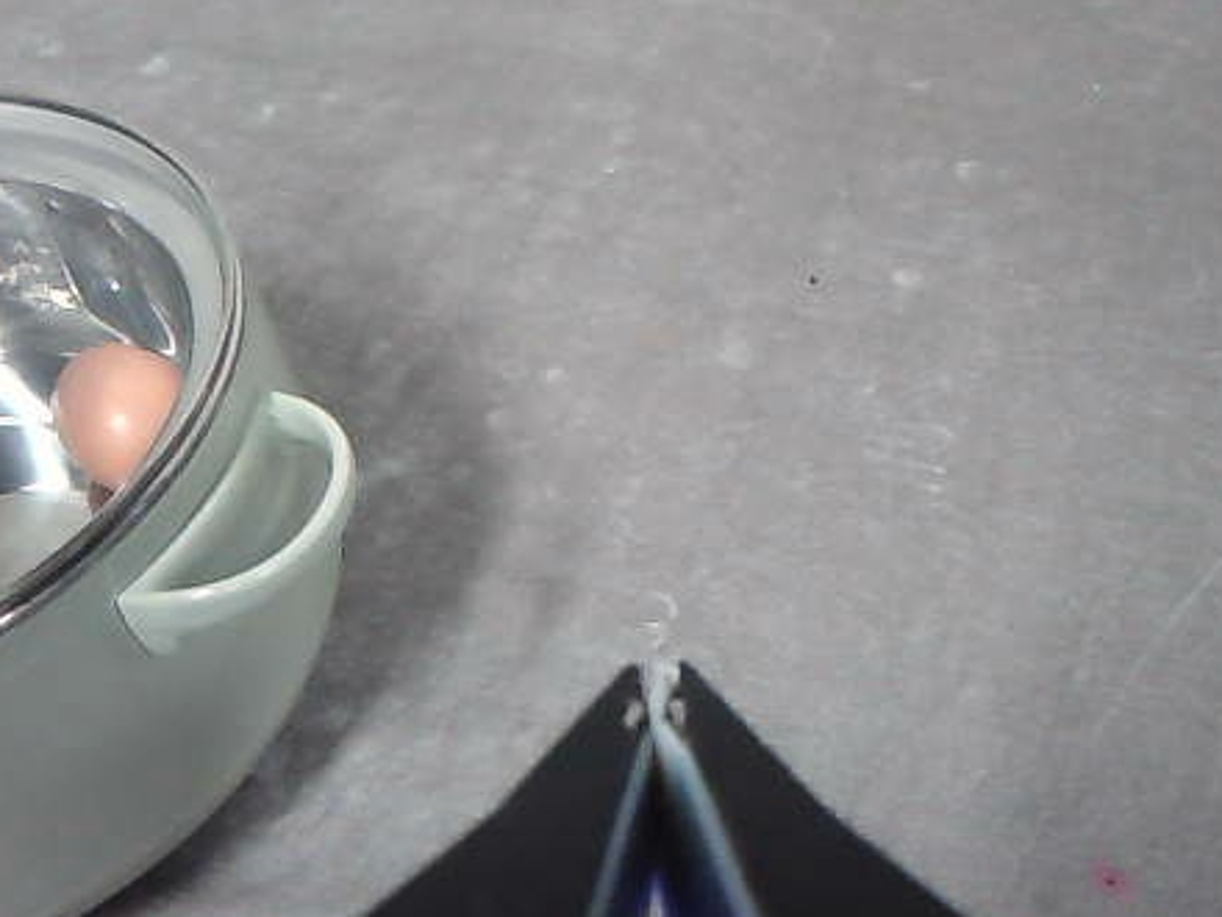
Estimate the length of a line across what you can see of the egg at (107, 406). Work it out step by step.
True size ≈ 4.1 cm
Endpoints: (77, 462), (140, 348)
Apparent size = √((140 - 77)² + (462 - 348)²) = 130 px
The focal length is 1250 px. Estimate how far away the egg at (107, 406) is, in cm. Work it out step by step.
Distance = focal length × true size / apparent size = 1250 × 4.1 / 130 = 39.4 cm
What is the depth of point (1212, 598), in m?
0.43
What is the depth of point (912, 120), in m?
0.61
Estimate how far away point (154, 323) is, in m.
0.41
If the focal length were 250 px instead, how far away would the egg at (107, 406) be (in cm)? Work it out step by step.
Distance = focal length × true size / apparent size = 250 × 4.1 / 130 = 7.9 cm
